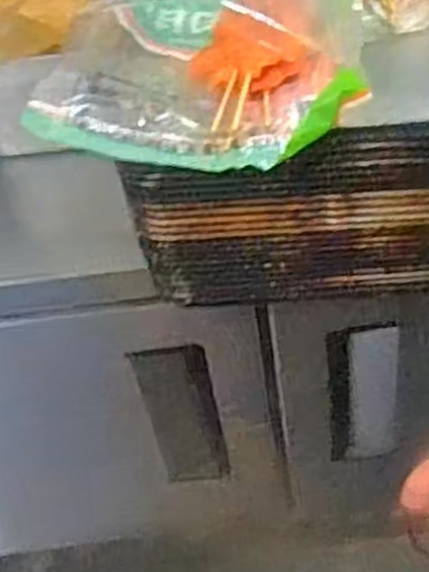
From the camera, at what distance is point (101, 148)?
2.221 ft

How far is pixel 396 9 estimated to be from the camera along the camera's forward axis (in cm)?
80.4

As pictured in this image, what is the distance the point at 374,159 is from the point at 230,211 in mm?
147

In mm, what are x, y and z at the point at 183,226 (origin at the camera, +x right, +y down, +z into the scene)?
(-28, -56, 760)

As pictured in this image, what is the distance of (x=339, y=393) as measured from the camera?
1.14m

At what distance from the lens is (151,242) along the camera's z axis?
2.531 ft

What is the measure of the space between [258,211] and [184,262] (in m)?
0.10

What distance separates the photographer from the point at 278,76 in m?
0.72

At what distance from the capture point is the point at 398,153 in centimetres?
67.8

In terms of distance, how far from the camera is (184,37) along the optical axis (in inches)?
34.55

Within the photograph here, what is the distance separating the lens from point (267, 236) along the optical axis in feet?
2.51

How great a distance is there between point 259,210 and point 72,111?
0.622 feet

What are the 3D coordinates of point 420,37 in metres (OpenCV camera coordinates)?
(0.211, -0.252, 0.795)

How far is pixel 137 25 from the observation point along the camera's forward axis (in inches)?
32.87

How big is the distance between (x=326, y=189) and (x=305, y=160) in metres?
0.04

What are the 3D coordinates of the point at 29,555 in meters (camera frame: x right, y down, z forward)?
(-0.344, 0.507, 1.463)
